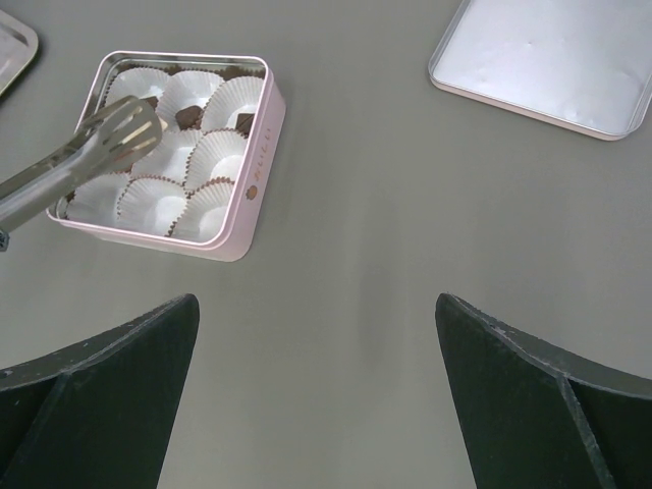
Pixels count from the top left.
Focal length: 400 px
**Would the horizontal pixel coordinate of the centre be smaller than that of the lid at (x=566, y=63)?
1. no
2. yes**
2.

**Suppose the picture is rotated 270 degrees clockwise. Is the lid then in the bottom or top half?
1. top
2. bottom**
1.

